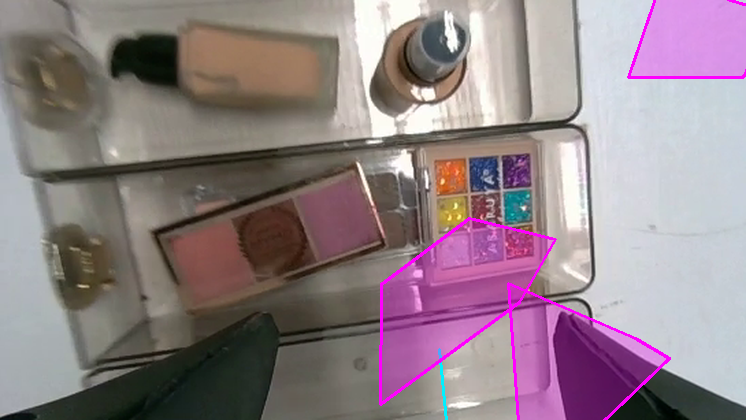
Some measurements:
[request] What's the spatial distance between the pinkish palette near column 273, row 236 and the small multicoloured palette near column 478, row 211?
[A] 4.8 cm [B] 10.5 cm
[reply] [B] 10.5 cm
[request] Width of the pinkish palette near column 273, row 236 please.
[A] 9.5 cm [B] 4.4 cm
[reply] [B] 4.4 cm
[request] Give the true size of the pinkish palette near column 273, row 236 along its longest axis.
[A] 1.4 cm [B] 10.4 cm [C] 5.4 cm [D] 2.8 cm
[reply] [B] 10.4 cm
